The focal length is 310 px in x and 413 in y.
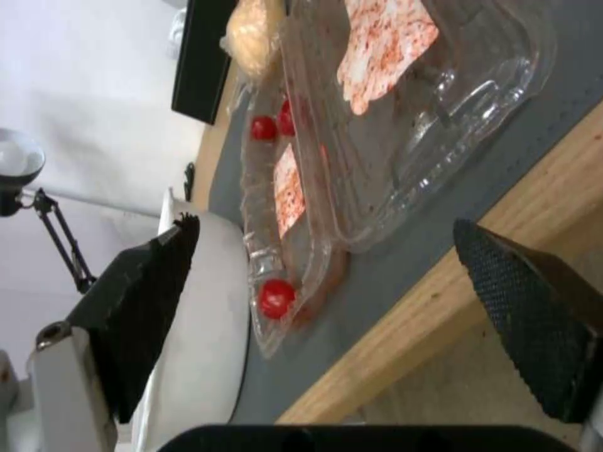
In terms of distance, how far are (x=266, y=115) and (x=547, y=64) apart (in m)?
0.253

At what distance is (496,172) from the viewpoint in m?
0.120

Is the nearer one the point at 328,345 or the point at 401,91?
the point at 401,91

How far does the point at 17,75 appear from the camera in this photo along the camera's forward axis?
69.3 cm

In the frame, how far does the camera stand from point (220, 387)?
307 mm

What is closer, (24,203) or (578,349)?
(578,349)

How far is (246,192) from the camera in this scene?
27.6 cm

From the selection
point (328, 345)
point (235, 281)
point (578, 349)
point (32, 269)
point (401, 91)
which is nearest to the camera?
point (578, 349)

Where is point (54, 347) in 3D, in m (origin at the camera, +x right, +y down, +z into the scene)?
(-0.052, 0.020, 0.064)

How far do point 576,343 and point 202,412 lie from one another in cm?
31.3

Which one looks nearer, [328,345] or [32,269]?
[328,345]

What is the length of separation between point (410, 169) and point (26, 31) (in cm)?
84.9

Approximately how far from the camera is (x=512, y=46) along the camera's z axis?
4.73 inches

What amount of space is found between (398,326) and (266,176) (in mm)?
171

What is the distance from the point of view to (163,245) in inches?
3.86

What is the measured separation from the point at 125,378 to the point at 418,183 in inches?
5.31

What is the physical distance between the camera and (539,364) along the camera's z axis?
79mm

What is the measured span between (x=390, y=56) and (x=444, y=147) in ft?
0.161

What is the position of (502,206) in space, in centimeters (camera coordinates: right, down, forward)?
(7.7, -0.5, 11.6)

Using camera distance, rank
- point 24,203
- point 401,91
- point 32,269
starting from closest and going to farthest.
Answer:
1. point 401,91
2. point 24,203
3. point 32,269

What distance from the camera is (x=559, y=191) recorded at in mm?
102

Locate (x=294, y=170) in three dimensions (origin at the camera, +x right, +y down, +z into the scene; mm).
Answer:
(-6, -33, 250)

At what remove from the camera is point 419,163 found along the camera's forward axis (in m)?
0.152
